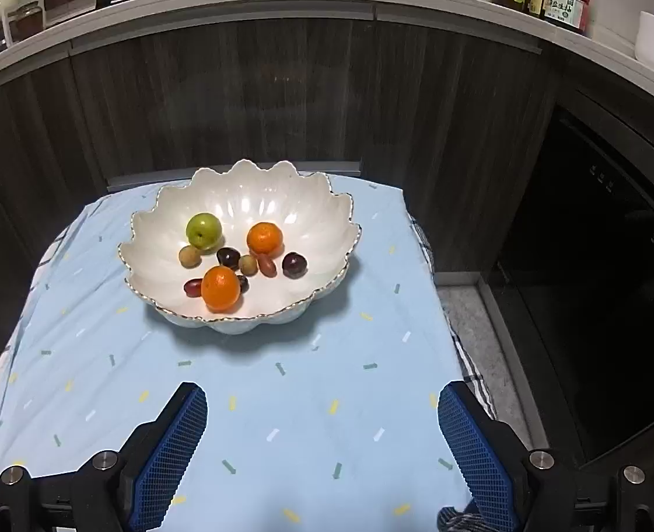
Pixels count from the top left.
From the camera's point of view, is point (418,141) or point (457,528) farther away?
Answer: Point (418,141)
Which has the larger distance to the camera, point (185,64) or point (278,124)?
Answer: Point (278,124)
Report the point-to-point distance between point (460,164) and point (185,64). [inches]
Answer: Approx. 24.2 inches
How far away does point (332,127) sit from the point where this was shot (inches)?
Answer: Approx. 27.2 inches
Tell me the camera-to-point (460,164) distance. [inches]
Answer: Approx. 29.9 inches
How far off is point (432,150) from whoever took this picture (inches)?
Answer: Approx. 28.9 inches
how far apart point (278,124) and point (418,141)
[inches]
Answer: Approx. 11.5 inches
